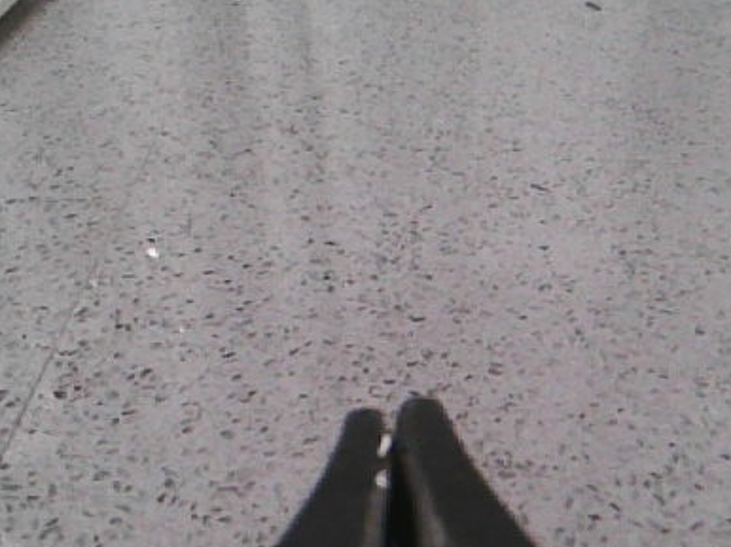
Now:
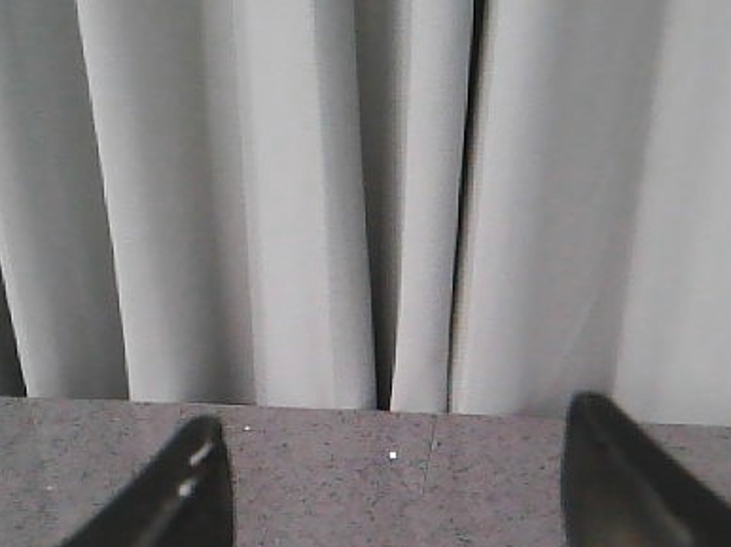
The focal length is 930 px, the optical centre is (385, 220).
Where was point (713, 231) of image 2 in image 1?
out of view
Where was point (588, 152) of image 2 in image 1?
out of view
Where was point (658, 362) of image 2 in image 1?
out of view
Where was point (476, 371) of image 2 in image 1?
out of view
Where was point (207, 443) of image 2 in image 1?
on the gripper
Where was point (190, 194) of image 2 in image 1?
out of view
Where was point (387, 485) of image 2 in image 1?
out of view
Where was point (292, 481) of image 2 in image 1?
out of view
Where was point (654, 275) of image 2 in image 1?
out of view
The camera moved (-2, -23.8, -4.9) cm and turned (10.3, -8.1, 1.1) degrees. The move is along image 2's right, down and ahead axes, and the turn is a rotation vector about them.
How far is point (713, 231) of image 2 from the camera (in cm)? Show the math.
Match in image 1: out of view, so can't triangulate
Depth by eye ≈ 61.8 cm
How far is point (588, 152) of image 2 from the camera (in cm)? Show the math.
Match in image 1: out of view, so can't triangulate
Depth by eye ≈ 60.8 cm
